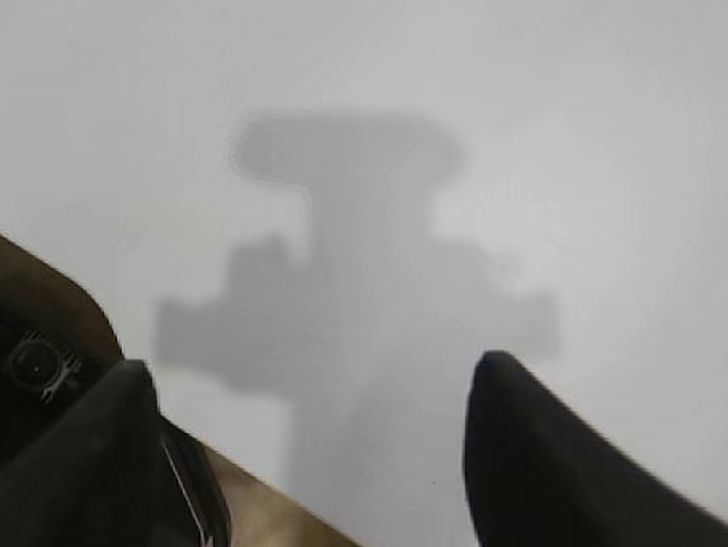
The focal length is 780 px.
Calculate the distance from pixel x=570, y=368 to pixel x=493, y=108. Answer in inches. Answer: 4.2 inches
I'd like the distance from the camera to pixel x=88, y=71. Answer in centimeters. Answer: 30.5 centimeters
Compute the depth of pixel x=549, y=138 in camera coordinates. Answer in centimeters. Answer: 31.7 centimeters
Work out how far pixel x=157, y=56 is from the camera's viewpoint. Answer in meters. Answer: 0.309 meters
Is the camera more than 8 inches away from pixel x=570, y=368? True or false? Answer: true
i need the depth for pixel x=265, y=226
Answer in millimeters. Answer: 300 millimeters
